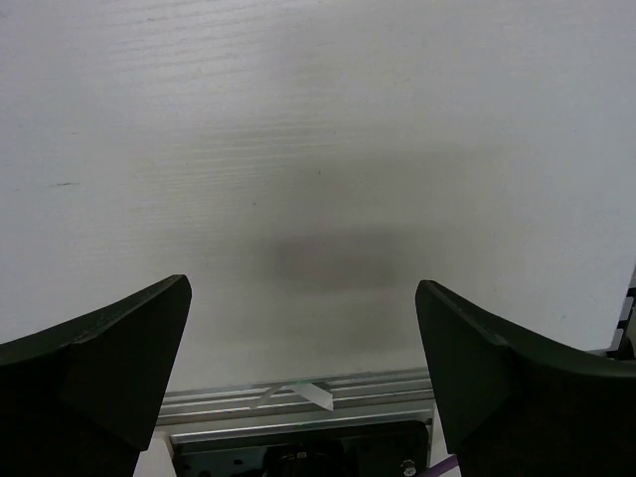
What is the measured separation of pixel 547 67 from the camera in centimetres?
20.2

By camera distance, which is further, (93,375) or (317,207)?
(317,207)

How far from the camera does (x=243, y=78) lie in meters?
0.195

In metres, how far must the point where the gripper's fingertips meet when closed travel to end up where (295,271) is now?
0.093

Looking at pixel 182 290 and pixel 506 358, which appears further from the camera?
pixel 182 290

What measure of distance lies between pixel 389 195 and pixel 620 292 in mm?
183

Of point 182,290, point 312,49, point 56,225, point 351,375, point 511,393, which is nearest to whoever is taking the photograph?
point 511,393

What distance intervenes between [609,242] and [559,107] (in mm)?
100

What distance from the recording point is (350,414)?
299 mm

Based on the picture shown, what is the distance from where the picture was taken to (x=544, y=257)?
250 millimetres

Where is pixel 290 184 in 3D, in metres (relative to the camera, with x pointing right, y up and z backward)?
(-0.016, 0.034, -0.219)

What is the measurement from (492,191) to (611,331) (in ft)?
0.504

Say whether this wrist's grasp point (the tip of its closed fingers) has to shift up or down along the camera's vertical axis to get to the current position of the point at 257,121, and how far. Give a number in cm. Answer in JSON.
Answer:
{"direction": "up", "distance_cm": 8.1}

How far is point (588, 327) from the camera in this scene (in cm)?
27.6

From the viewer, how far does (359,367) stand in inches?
10.93

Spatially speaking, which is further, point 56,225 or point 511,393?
point 56,225

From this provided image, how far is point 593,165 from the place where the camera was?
226 millimetres

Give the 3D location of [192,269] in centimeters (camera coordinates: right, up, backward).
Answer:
(-7.7, -1.5, -23.7)

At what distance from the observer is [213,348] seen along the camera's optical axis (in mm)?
263

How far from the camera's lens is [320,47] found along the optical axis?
19.1 cm

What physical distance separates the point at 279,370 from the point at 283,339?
2.7cm

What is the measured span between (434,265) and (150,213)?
174mm

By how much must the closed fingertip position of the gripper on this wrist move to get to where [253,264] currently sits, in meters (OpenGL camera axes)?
(-0.033, 0.004, -0.089)

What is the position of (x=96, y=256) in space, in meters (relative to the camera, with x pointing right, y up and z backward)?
(-0.132, -0.007, -0.229)

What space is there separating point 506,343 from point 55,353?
93 mm

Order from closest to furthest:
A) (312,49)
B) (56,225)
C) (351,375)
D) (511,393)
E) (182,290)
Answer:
(511,393) < (182,290) < (312,49) < (56,225) < (351,375)

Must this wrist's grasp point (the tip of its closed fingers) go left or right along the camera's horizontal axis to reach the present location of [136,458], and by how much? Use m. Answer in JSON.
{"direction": "left", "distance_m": 0.044}
